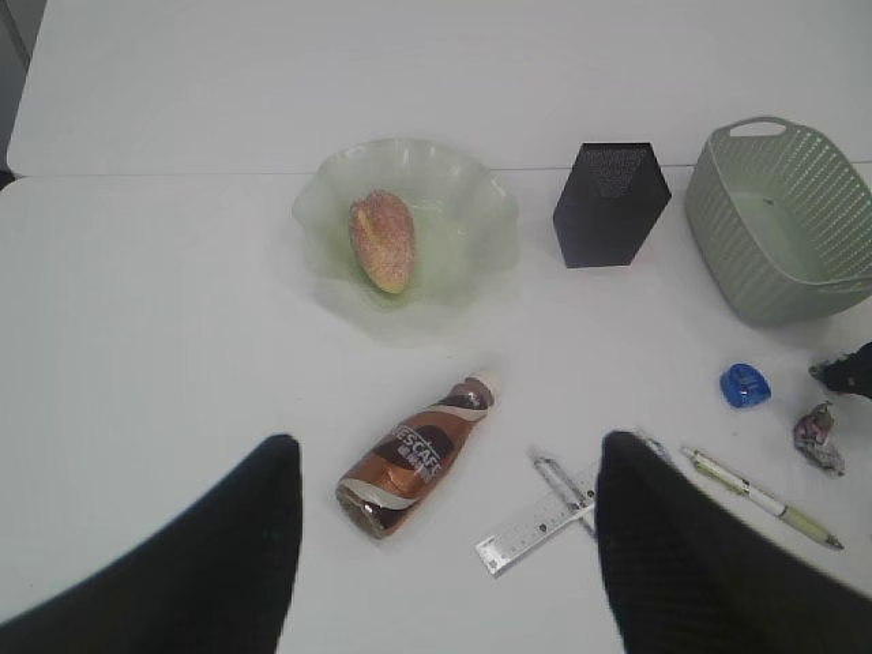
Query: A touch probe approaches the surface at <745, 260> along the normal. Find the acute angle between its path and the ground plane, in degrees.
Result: 2
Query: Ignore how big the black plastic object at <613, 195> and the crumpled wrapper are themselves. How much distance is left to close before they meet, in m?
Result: 0.213
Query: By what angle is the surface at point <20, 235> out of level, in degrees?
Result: 0
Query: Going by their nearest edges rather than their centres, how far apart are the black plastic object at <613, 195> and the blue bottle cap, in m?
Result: 0.141
